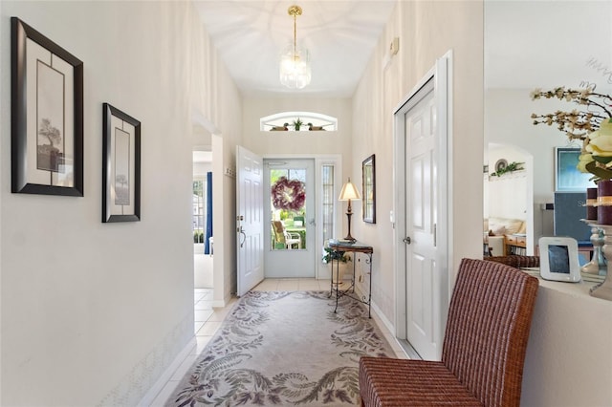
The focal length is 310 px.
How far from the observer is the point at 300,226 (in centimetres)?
515

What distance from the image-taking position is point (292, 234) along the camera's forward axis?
5.17 meters

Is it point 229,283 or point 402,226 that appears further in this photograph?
point 229,283

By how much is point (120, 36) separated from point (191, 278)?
192 cm

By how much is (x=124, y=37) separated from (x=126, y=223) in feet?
3.35

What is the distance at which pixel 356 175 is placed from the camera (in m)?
4.68

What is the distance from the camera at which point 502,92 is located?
139cm

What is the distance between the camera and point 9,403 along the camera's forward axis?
3.32ft

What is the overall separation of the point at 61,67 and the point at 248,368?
2.19 m

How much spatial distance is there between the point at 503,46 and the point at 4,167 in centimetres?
198

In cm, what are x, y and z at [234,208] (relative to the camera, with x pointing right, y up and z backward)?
(-102, -8, -442)

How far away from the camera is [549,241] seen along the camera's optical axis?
1.16 meters

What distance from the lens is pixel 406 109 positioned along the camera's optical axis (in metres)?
2.62

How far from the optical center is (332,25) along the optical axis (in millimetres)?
3051

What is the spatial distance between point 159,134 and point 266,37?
1.79m

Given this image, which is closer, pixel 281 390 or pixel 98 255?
pixel 98 255

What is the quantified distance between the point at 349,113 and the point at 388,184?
2381 millimetres

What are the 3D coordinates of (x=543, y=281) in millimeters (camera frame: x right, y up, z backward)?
(911, -299, -1179)

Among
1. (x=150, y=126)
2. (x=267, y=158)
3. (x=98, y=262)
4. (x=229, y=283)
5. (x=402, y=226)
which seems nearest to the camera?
(x=98, y=262)

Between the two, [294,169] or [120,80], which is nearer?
[120,80]

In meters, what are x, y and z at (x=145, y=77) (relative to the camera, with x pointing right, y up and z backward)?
(-1.01, 0.79, -1.93)

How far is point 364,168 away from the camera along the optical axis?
13.4 ft

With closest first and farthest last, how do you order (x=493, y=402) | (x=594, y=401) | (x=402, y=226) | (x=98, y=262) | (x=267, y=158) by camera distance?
1. (x=594, y=401)
2. (x=493, y=402)
3. (x=98, y=262)
4. (x=402, y=226)
5. (x=267, y=158)
